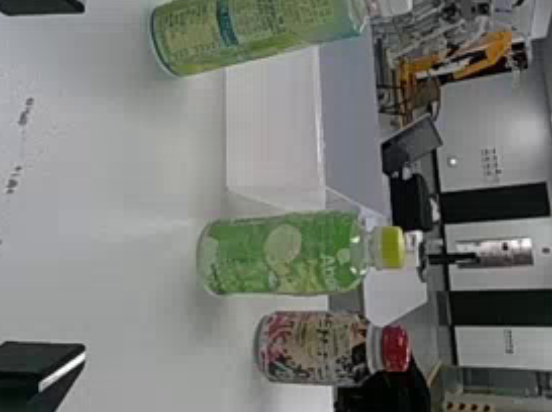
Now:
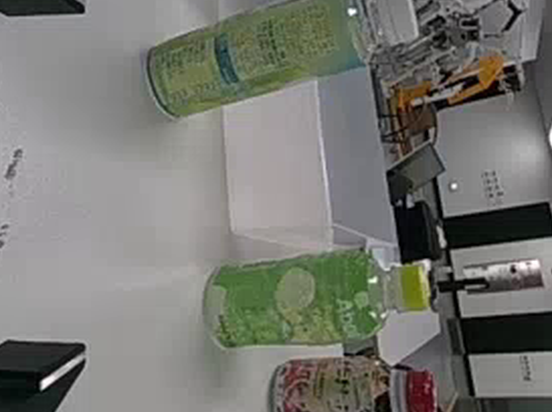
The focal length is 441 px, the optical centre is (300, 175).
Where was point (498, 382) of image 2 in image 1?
[481, 353]
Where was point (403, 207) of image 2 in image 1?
[399, 178]
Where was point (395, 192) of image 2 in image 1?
[390, 163]
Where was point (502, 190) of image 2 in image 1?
[500, 168]
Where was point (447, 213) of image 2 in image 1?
[445, 188]
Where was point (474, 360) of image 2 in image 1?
[459, 331]
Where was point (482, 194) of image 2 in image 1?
[480, 171]
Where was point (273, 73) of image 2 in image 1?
[271, 39]
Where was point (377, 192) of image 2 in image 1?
[369, 161]
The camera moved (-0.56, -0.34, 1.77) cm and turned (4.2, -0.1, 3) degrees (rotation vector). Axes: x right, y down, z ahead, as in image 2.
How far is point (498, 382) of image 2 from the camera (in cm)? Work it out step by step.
Same point in image 1: (481, 353)
Lens distortion: small
Corrected for the turn = (481, 353) rotated by (-4.2, 0.1, -3) degrees = (498, 382)
Disparity in x = 498 − 498 = 0 px, too small to triangulate
Estimated depth ≈ 758.7 cm
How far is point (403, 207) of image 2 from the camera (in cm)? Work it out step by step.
Same point in image 1: (399, 178)
Lens distortion: small
Corrected for the turn = (399, 178) rotated by (-4.2, 0.1, -3) degrees = (401, 205)
Disparity in x = 401 − 403 = -2 px, too small to triangulate
Estimated depth ≈ 156.9 cm
